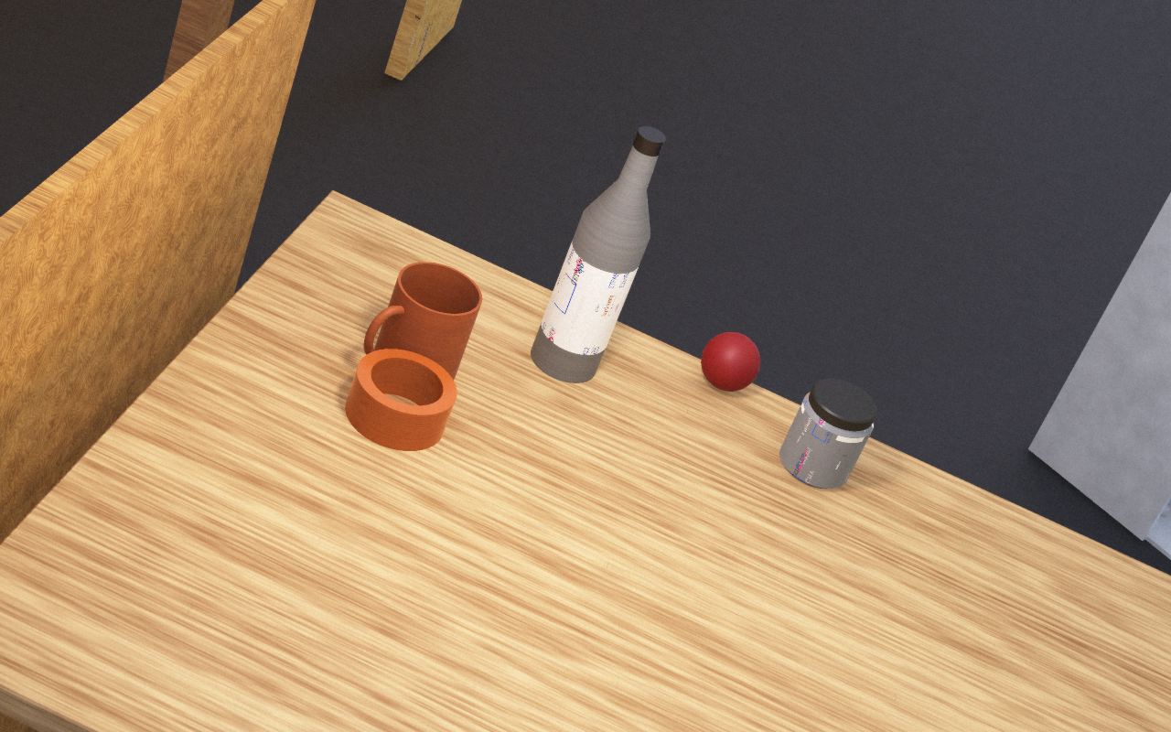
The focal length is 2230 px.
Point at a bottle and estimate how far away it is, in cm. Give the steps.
Position in the image: (598, 270)
Edge pixels: (572, 240), (638, 266)
Apparent size = sqrt((638 - 572)^2 + (266 - 240)^2) = 71 px
Physical size: about 7.4 cm
Depth = focal length * physical size / apparent size = 2230 * 7.4 / 71 = 232.4 cm
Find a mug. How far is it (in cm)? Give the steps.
Position in the image: (428, 315)
Edge pixels: (389, 303), (471, 333)
Apparent size = sqrt((471 - 389)^2 + (333 - 303)^2) = 87 px
Physical size: about 9.0 cm
Depth = focal length * physical size / apparent size = 2230 * 9.0 / 87 = 230.7 cm
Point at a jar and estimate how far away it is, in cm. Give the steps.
Position in the image: (828, 434)
Edge pixels: (804, 482), (853, 384)
Apparent size = sqrt((853 - 804)^2 + (482 - 384)^2) = 110 px
Physical size: about 11.9 cm
Depth = focal length * physical size / apparent size = 2230 * 11.9 / 110 = 241.2 cm
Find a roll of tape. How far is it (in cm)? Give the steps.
Position in the image: (395, 415)
Edge pixels: (352, 384), (448, 416)
Apparent size = sqrt((448 - 352)^2 + (416 - 384)^2) = 101 px
Physical size: about 10.1 cm
Depth = focal length * physical size / apparent size = 2230 * 10.1 / 101 = 223.0 cm
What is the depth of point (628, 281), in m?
2.37
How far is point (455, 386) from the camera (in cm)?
227.8
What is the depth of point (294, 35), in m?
2.47
